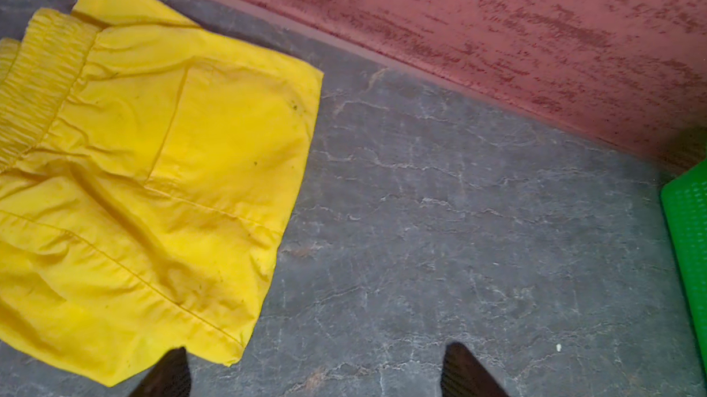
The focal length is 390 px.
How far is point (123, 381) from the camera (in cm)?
27.2
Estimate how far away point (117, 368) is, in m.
0.268
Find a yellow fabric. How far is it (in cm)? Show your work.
Pixel: (86, 223)
Edges: (14, 346), (162, 4)
Size in the image = √((162 − 14)² + (346 − 4)²) = 373 px
Real size ≈ 28.7 cm
Depth = focal length × real size / size in the image = 390 × 28.7 / 373 = 30.0 cm
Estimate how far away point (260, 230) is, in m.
0.336
